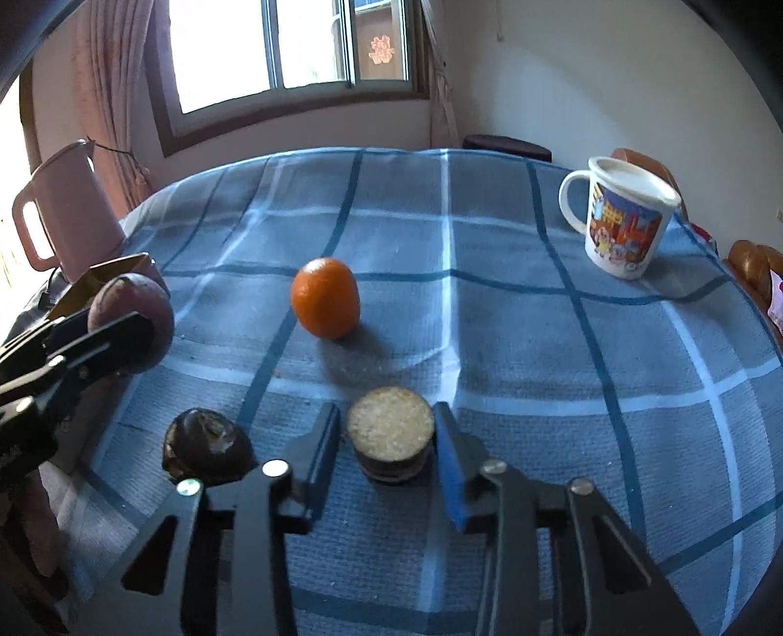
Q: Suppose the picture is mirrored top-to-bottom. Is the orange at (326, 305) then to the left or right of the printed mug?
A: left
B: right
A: A
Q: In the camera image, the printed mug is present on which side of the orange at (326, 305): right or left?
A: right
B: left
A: A
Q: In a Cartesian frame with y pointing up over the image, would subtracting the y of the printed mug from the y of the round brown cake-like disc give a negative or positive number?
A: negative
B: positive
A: A
